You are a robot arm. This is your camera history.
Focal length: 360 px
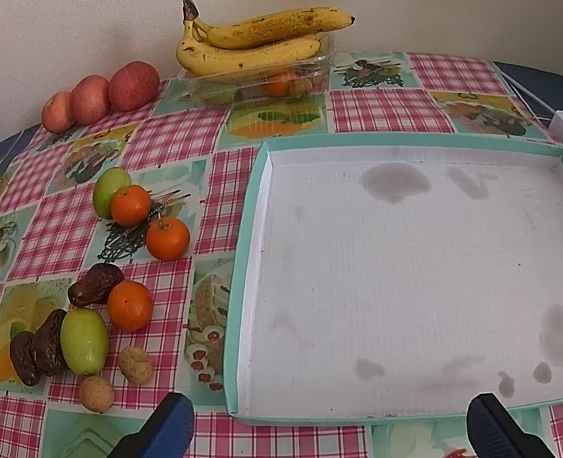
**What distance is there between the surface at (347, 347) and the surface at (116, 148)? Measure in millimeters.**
~373 millimeters

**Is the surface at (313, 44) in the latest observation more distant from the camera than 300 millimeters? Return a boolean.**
True

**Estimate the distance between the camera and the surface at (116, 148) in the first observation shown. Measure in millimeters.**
~421 millimeters

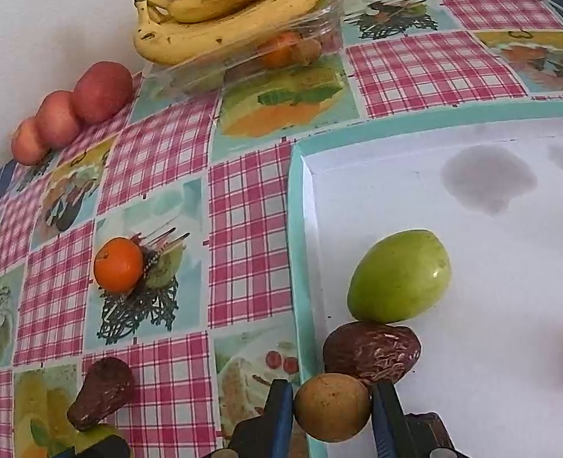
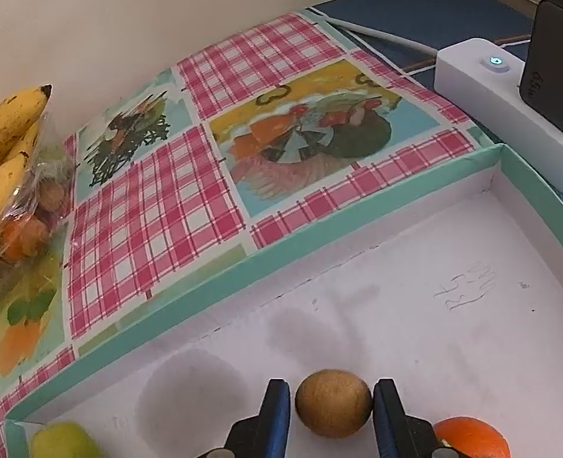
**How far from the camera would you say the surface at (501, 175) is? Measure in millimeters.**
~138 millimeters

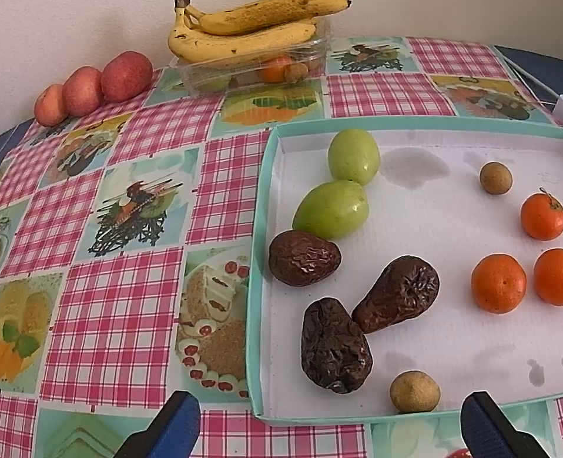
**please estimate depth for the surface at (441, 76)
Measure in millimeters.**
~389 millimeters

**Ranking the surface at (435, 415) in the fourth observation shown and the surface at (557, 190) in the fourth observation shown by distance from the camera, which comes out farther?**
The surface at (557, 190) in the fourth observation shown

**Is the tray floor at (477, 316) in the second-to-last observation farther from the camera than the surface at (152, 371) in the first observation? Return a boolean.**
False

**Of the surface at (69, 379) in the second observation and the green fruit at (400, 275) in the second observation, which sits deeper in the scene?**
The surface at (69, 379) in the second observation

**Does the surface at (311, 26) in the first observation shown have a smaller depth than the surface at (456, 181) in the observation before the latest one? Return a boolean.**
False

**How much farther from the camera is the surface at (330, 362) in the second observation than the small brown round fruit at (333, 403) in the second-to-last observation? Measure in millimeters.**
43 millimeters

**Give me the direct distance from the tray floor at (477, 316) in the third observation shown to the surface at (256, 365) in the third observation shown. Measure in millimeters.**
~93 millimeters

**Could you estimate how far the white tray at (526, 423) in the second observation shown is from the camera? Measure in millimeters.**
~122 millimeters

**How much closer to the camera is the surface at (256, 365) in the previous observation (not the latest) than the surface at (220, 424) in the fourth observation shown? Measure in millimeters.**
45 millimeters

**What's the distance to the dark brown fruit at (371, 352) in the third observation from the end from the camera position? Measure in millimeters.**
~140 millimeters

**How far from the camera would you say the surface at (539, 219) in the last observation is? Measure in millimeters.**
~205 millimeters

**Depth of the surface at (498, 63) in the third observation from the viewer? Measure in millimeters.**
~171 millimeters

